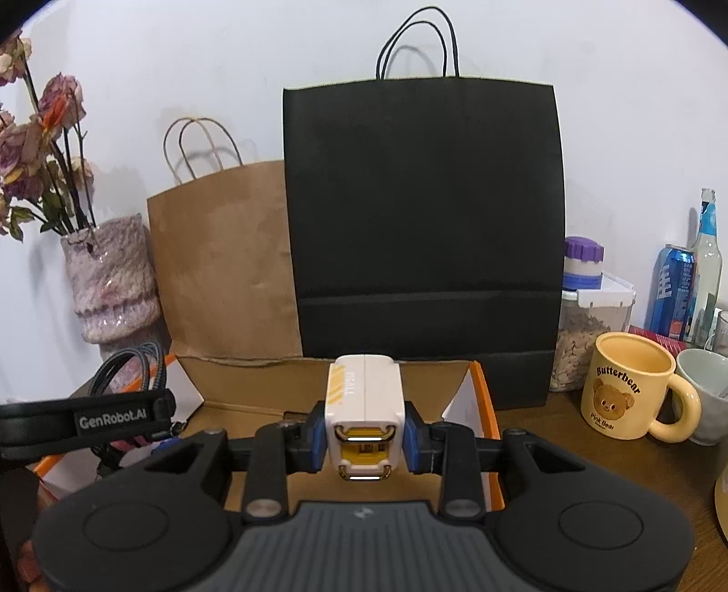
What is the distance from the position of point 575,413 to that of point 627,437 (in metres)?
0.069

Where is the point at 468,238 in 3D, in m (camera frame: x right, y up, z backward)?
(0.091, 0.079, -0.281)

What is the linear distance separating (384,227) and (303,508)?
10.30 inches

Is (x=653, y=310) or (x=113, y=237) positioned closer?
(x=113, y=237)

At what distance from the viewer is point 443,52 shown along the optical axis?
0.302 m

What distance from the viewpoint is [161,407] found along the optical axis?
4.89 inches

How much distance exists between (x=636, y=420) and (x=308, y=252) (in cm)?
35.5

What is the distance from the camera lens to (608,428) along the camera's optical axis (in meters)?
0.260

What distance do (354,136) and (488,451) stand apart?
0.269 meters

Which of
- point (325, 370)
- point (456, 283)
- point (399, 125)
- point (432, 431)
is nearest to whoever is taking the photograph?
point (432, 431)

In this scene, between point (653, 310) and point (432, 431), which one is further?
point (653, 310)

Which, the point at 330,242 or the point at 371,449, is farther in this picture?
the point at 330,242

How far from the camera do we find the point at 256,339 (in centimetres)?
37.1

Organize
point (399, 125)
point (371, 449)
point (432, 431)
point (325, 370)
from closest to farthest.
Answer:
point (432, 431) < point (371, 449) < point (399, 125) < point (325, 370)

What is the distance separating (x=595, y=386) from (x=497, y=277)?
0.149 meters

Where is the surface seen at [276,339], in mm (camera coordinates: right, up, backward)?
(-100, -13, -370)

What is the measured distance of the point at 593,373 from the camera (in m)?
0.281

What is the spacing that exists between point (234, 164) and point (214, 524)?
0.432 meters

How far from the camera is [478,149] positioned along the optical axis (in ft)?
0.825

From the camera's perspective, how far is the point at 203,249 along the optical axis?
0.355 m

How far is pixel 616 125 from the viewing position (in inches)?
12.00

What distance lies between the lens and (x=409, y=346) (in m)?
0.321

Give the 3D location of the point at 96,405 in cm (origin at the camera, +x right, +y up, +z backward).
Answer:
(-10.3, -2.9, -9.7)
